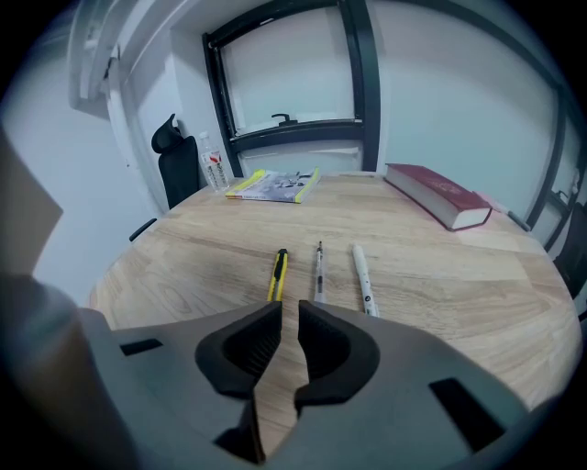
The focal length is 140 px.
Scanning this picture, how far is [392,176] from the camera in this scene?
0.342 meters

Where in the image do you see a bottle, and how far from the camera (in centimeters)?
[213,171], 45.4 centimeters

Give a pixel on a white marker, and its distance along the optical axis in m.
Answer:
(363, 277), 0.147 m

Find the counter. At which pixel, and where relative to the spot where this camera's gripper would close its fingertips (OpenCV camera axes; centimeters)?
(184, 258), offset (-20.2, -0.1, 12.2)

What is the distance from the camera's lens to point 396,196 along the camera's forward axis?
0.969 feet

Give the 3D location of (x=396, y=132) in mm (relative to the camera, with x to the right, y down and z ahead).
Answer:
(588, -556, 560)

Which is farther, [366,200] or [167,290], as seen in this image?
[366,200]

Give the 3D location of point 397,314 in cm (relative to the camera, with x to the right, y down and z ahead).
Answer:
(11.2, 8.7, 11.2)

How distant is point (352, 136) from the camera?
0.627 meters

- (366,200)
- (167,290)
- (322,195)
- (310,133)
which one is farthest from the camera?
(310,133)

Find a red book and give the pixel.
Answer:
(438, 195)

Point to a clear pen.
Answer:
[319,272]

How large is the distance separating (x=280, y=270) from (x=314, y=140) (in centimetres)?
81.4

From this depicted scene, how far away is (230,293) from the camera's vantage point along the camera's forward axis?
16.3 cm

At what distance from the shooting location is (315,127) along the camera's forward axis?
2.192ft

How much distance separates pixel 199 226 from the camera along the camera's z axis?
0.317 metres

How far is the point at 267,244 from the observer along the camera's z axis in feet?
0.748

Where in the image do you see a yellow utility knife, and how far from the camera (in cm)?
(277, 274), 17.2 cm

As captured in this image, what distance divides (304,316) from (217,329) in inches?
2.33

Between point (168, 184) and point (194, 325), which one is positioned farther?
point (168, 184)

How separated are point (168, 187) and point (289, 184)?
3.164 ft

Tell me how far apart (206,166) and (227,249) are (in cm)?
39.8

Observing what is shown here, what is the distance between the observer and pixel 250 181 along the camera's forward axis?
19.02 inches
